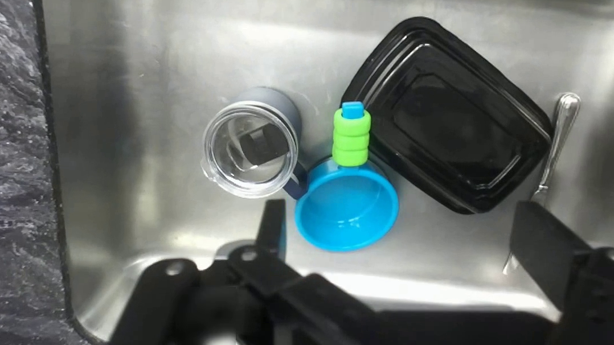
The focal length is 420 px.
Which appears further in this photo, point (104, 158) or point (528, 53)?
point (104, 158)

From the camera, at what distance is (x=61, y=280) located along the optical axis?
0.413 metres

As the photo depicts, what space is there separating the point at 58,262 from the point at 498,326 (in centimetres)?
42.2

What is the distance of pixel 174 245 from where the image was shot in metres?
0.540

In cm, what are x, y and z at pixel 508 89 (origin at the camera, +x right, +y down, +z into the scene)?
(20.4, -8.4, 41.3)

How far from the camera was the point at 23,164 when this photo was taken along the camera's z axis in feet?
1.220

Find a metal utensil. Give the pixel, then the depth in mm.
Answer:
(558, 134), 447 mm

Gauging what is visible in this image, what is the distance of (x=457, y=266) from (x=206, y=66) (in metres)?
0.398

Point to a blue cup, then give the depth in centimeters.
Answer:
[347,208], 51.6 centimeters

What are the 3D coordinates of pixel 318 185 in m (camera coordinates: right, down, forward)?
(0.013, 0.014, 0.450)

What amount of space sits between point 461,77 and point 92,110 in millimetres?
365

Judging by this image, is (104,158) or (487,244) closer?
(104,158)

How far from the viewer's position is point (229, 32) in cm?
45.9

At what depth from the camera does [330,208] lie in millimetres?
516

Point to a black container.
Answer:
(450, 116)

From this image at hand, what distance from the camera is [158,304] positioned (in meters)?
0.095

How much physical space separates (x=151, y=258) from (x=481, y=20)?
467mm

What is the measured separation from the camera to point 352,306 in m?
0.088

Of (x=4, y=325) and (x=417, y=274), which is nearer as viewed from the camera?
(x=4, y=325)

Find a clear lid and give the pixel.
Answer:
[252, 151]

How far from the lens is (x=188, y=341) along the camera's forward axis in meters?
0.101
